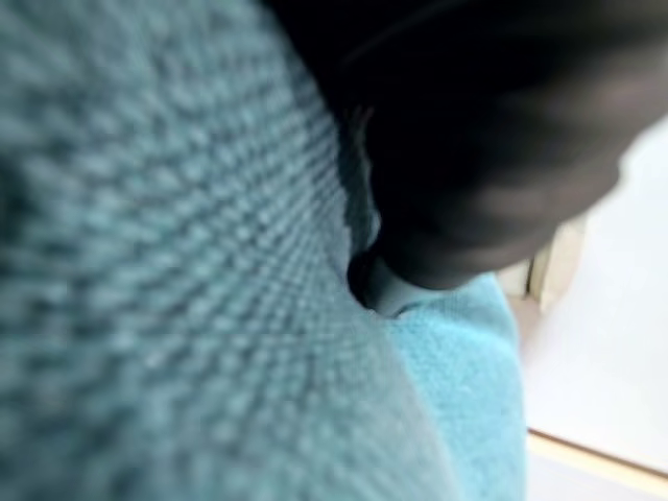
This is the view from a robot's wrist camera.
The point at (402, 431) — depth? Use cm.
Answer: About 7.1 centimeters from the camera.
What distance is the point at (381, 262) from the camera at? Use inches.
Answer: 3.3 inches or so.
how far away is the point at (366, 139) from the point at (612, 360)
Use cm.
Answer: Roughly 79.6 centimeters in a straight line.
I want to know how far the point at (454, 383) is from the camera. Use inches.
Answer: 4.0 inches.
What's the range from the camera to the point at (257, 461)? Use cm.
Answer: The point at (257, 461) sits about 4.2 centimeters away.
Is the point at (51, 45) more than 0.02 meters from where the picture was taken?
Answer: yes
